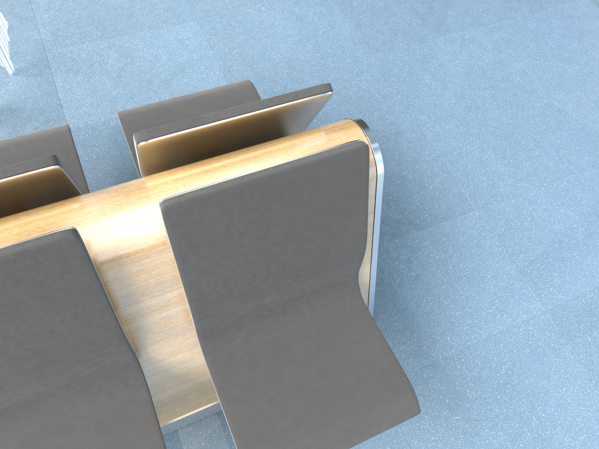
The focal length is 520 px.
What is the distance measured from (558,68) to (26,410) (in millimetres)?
2799

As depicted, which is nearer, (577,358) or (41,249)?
(41,249)

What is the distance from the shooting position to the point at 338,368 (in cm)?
143

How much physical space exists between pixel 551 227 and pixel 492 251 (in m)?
0.31

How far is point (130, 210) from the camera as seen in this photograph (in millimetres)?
1166

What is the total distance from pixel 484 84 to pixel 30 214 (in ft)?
7.27

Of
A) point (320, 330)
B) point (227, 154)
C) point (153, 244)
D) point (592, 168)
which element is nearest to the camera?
point (153, 244)

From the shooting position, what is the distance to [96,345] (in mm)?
1200

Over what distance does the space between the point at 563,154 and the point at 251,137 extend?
170 cm

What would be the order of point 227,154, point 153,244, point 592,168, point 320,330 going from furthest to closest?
point 592,168, point 320,330, point 227,154, point 153,244

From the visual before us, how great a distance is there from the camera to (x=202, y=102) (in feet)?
6.01

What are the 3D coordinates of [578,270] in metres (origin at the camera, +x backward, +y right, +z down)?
(-2.13, 1.14, 0.19)

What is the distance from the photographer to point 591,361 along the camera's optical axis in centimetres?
194

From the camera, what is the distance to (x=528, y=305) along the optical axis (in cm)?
202

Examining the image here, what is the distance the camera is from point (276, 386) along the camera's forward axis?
1394 mm

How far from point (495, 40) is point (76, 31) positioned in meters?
2.15

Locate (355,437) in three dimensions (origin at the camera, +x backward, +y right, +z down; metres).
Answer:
(-1.35, 0.15, 0.55)

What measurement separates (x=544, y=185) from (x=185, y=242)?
181 cm

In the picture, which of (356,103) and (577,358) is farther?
(356,103)

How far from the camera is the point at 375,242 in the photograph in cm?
152

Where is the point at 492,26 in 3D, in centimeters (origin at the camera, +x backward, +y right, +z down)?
(-284, 106, -109)

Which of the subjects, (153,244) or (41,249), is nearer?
(41,249)

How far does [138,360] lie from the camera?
4.50ft
